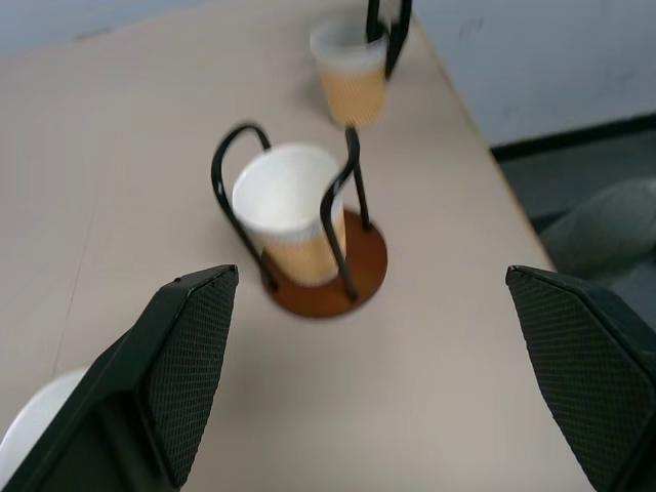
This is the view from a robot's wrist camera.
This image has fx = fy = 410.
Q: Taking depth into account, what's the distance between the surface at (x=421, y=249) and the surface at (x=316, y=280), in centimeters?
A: Approximately 9.1 centimeters.
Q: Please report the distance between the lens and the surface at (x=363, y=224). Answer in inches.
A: It's 13.2 inches away.
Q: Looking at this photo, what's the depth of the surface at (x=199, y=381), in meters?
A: Somewhere near 0.079 meters.
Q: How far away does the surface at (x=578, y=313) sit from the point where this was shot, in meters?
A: 0.075 meters or so.
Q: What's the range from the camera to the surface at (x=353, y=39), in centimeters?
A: Depth: 38.2 centimeters.
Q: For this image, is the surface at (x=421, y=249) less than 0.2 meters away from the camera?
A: No
